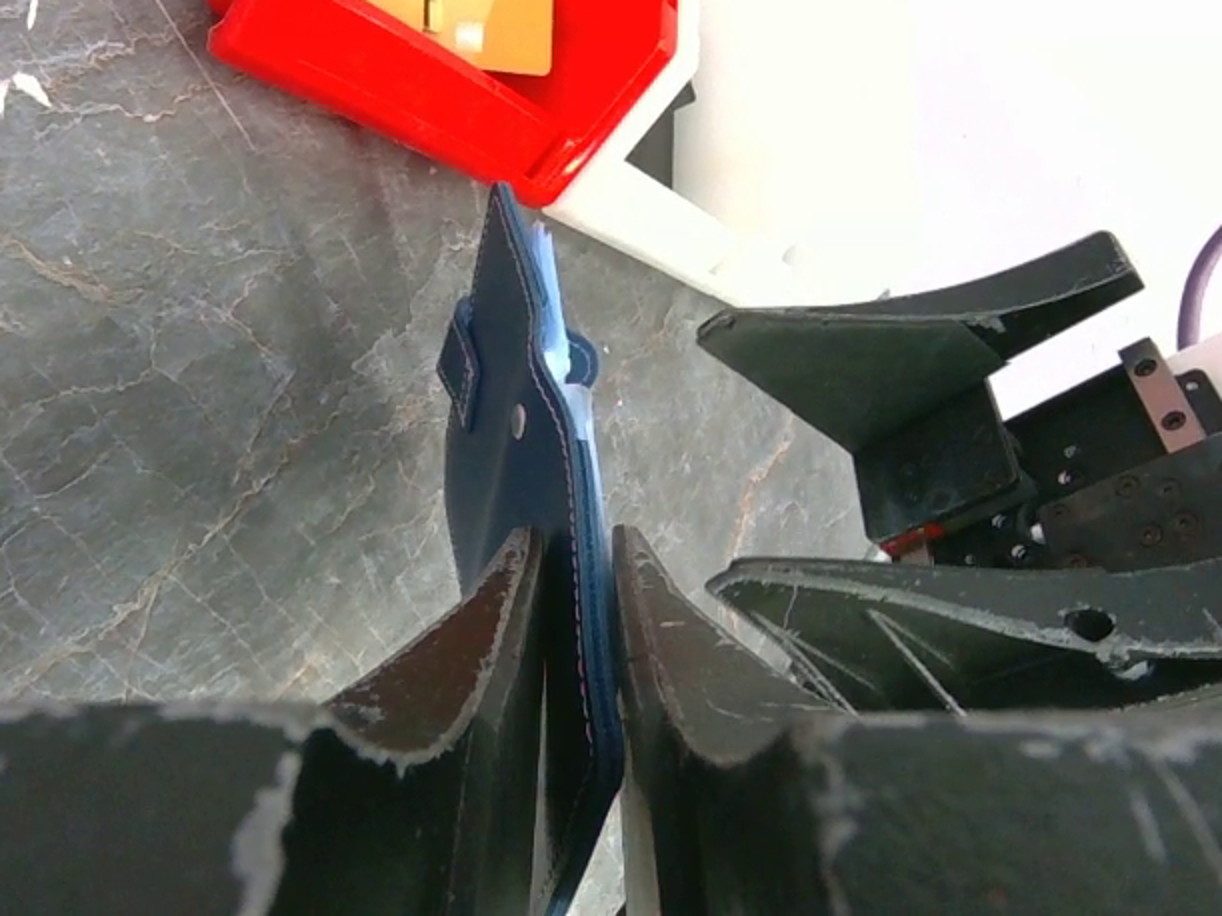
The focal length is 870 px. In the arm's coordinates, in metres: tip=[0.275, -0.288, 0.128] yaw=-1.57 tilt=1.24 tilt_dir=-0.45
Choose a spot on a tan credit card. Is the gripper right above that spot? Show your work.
Tan credit card: pixel (465, 15)
Going straight down, the gripper lands at: (214, 553)
Offset right in the picture ≈ 0.059 m
Offset up in the picture ≈ 0.170 m
Picture right, in the arm's axes = (cos(yaw), sin(yaw)) = (cos(-1.57), sin(-1.57)) = (0.001, -1.000)
Picture up, in the arm's axes = (-sin(yaw), cos(yaw)) = (1.000, 0.001)
Move = offset right × picture right + offset up × picture up = 0.059 × (0.001, -1.000) + 0.170 × (1.000, 0.001) = (0.170, -0.059) m
New position = tip + move = (0.275, -0.288) + (0.170, -0.059) = (0.445, -0.347) m
Length of the move = √(0.170² + (-0.059)²) = 0.180 m
Lined up (within 0.02 m)? 0.180 ≥ 0.02, so no
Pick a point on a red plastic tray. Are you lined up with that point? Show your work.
Red plastic tray: pixel (519, 127)
Going straight down, the gripper lands at: (214, 553)
Offset right in the picture ≈ 0.064 m
Offset up in the picture ≈ 0.127 m
Picture right, in the arm's axes = (cos(yaw), sin(yaw)) = (cos(-1.57), sin(-1.57)) = (0.001, -1.000)
Picture up, in the arm's axes = (-sin(yaw), cos(yaw)) = (1.000, 0.001)
Move = offset right × picture right + offset up × picture up = 0.064 × (0.001, -1.000) + 0.127 × (1.000, 0.001) = (0.127, -0.064) m
New position = tip + move = (0.275, -0.288) + (0.127, -0.064) = (0.402, -0.352) m
Length of the move = √(0.127² + (-0.064)²) = 0.142 m
Lined up (within 0.02 m)? 0.142 ≥ 0.02, so no
